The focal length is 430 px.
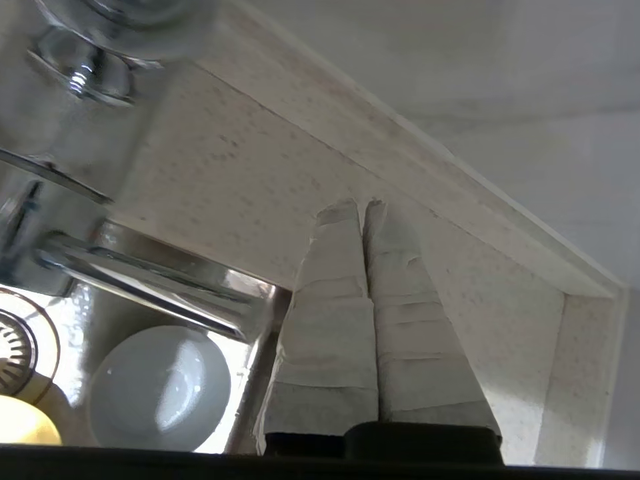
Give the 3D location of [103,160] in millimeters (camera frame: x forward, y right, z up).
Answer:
(128, -65, 24)

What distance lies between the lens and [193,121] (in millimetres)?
209

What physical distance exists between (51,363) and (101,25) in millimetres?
332

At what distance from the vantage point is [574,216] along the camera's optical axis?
27.0cm

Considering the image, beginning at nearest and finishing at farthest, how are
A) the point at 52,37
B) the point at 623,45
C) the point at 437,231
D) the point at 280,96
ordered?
the point at 52,37 < the point at 623,45 < the point at 280,96 < the point at 437,231

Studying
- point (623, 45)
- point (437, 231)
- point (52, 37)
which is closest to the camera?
point (52, 37)

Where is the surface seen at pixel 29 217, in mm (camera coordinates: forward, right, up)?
(119, -81, 6)

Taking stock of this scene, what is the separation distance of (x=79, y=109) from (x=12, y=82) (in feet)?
0.06

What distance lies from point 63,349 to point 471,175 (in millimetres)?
339

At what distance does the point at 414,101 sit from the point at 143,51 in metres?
0.14

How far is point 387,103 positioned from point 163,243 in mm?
127

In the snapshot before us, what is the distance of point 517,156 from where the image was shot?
22.6cm

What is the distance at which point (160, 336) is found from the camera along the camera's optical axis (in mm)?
374

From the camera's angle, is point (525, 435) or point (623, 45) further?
point (525, 435)

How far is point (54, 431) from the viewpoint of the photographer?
31.7 cm

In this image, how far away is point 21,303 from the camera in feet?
1.12

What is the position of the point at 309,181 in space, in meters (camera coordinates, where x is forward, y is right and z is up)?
(0.244, -0.007, 0.033)

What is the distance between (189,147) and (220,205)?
0.102ft

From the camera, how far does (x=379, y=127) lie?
8.88 inches

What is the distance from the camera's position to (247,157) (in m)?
0.22

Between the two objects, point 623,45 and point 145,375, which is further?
point 145,375

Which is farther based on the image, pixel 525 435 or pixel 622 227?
pixel 525 435

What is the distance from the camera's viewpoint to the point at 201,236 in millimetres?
211
